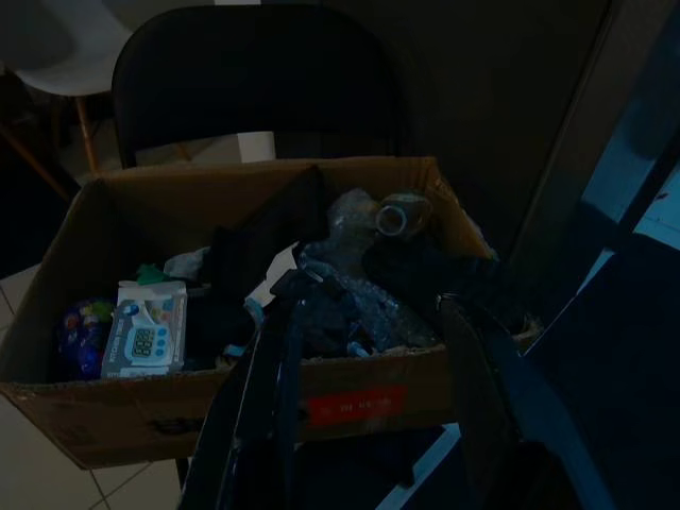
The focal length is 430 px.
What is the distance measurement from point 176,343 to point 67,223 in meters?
0.215

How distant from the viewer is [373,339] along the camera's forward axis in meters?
0.451

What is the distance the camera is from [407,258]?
50.5 centimetres

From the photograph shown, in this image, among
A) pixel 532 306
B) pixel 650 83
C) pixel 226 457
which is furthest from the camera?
pixel 650 83

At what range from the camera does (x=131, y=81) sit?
0.623 meters

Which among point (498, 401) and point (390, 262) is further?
point (390, 262)

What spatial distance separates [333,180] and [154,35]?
327 mm

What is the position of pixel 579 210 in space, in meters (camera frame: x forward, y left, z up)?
(0.619, -0.341, 0.055)

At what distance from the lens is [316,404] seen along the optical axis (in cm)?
41.9

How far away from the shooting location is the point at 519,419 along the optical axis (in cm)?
6.8

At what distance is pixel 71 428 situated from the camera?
0.400 meters

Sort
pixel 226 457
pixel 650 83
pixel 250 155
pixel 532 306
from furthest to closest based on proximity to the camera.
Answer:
pixel 250 155 > pixel 650 83 > pixel 532 306 > pixel 226 457

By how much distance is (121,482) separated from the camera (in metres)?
0.858

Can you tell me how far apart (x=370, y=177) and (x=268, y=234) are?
0.618 feet

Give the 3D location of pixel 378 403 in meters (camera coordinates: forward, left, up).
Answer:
(0.433, -0.039, -0.153)

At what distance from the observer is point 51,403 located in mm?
366

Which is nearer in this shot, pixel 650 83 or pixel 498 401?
pixel 498 401

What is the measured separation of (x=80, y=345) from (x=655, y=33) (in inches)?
25.42

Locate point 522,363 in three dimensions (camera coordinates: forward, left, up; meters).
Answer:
(0.079, -0.033, -0.021)

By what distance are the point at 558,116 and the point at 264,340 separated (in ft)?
1.953

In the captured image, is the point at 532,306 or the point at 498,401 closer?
the point at 498,401

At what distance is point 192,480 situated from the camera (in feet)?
0.212

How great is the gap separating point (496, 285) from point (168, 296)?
0.325m
